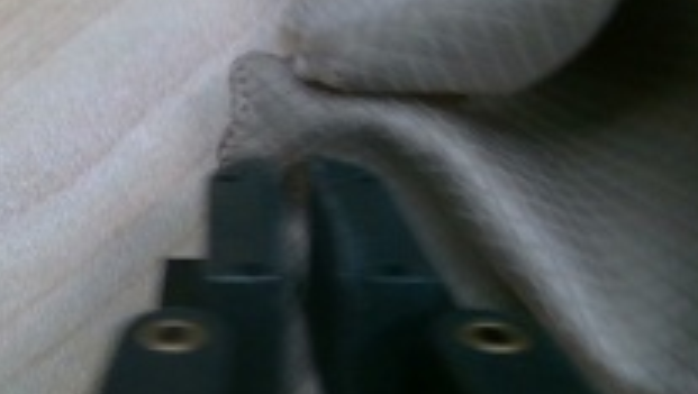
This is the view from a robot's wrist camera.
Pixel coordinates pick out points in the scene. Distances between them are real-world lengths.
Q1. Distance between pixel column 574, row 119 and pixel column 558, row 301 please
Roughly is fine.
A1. About 3 cm apart.

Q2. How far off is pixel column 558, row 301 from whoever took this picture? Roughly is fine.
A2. 10 cm from the camera.

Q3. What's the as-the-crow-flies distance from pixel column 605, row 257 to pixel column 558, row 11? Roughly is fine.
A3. Straight line: 4 cm.

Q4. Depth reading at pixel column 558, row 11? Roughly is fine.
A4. Its depth is about 12 cm.

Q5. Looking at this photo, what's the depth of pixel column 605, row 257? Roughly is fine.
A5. It's about 10 cm away.

